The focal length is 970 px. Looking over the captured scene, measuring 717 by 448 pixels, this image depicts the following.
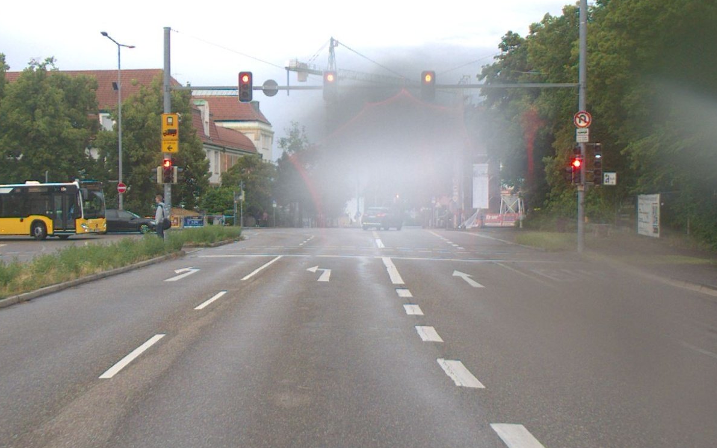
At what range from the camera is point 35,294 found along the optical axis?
54.2ft

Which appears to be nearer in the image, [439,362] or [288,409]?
[288,409]

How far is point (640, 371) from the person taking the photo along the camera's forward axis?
9868 millimetres

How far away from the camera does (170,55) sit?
35.4 metres

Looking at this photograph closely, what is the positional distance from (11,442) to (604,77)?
3734 cm

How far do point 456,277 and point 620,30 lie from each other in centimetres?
1886

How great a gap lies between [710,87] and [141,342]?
968 inches

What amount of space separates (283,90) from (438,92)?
564 centimetres

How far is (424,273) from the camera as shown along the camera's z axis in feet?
76.0

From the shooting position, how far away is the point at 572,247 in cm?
3756

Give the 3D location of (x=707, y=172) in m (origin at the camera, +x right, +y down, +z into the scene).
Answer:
(11.68, -1.66, 33.58)

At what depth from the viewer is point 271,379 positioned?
28.3 ft

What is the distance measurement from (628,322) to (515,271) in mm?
10031

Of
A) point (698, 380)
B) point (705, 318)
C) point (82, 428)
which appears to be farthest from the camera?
point (705, 318)

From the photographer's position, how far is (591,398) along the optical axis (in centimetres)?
839

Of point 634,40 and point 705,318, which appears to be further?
point 634,40

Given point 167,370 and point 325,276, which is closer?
point 167,370

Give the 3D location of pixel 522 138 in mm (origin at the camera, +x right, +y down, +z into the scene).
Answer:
(10868, -5434, 65473)

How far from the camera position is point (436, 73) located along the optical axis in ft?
116

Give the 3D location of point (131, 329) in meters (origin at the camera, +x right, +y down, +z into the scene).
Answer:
(-2.88, 1.27, 12.18)

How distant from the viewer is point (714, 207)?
34256mm

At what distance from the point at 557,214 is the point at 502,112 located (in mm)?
8049

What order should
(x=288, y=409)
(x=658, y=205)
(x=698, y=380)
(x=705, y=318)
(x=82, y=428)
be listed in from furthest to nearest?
(x=658, y=205), (x=705, y=318), (x=698, y=380), (x=288, y=409), (x=82, y=428)
